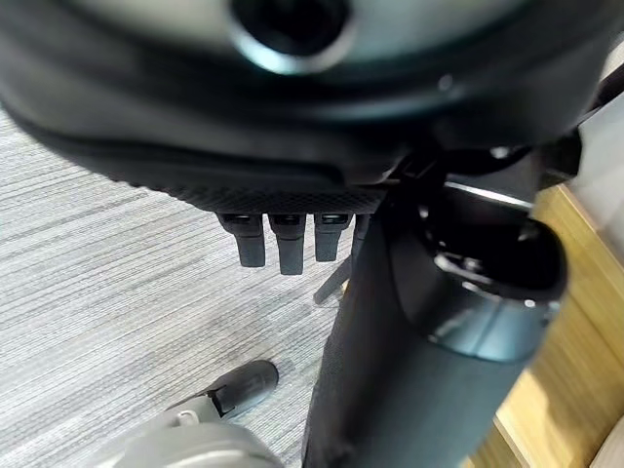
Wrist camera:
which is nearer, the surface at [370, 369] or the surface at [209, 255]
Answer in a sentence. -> The surface at [370, 369] is closest.
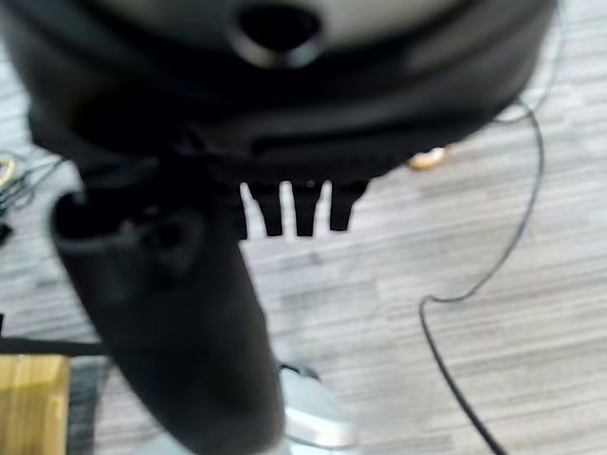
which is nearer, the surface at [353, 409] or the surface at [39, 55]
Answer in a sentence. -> The surface at [39, 55] is closest.
